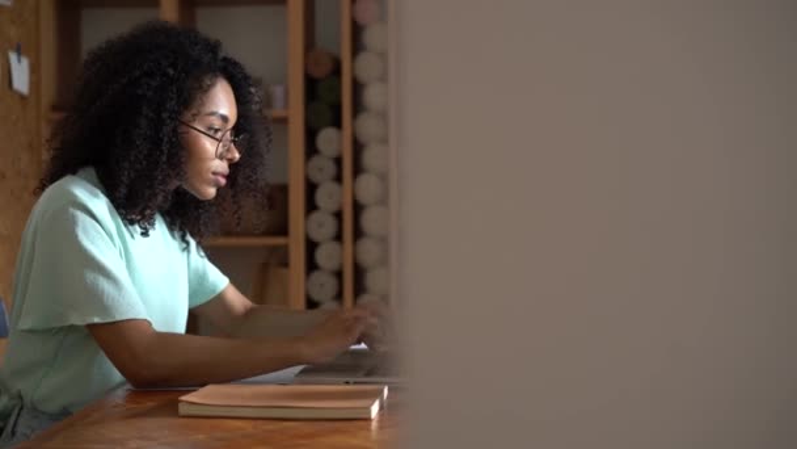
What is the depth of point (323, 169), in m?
2.896
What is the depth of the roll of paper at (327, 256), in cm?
290.4
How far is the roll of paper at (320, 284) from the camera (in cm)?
289.3
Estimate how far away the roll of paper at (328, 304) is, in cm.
289.5
